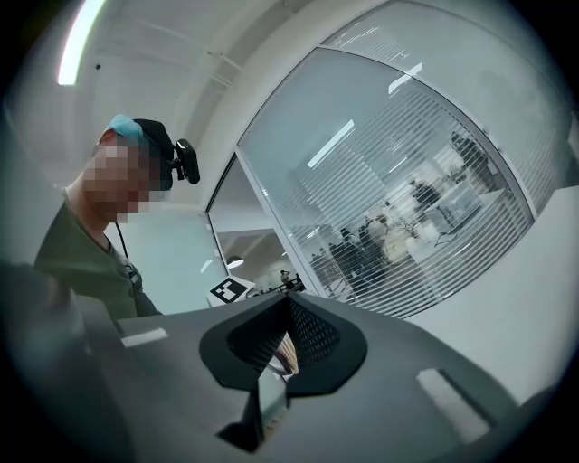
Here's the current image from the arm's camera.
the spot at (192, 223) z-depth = 133 cm
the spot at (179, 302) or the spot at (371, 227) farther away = The spot at (179, 302)
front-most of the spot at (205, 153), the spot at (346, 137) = The spot at (346, 137)
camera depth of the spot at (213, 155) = 130 cm
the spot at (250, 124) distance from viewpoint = 95 cm
